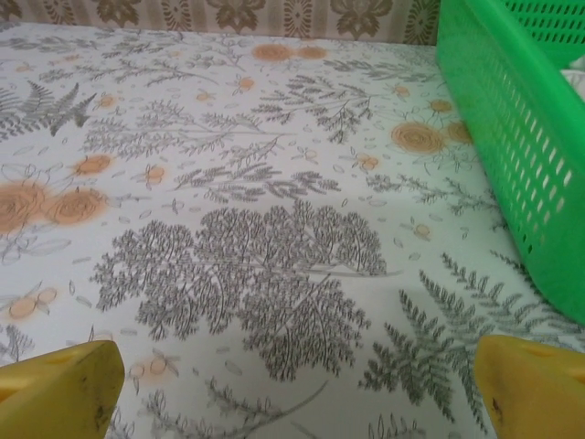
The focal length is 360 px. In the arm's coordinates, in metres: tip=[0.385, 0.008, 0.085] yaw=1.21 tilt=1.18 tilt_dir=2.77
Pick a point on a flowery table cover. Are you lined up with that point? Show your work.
Flowery table cover: at (247, 247)
Where the gripper would land, going straight down: (294, 421)
Gap right in the picture: about -0.025 m
Gap up in the picture: about 0.088 m
Picture right, in the arm's axes = (cos(yaw), sin(yaw)) = (cos(1.21), sin(1.21)) = (0.353, 0.936)
Picture up, in the arm's axes = (-sin(yaw), cos(yaw)) = (-0.936, 0.353)
Move = gap right * picture right + gap up * picture up = -0.025 * (0.353, 0.936) + 0.088 * (-0.936, 0.353) = (-0.091, 0.008) m
New position = tip + move = (0.385, 0.008) + (-0.091, 0.008) = (0.294, 0.016) m
Distance to move = sqrt((-0.091)^2 + 0.008^2) = 0.091 m
Lined up (within 0.02 m)? 0.091 >= 0.02, so no
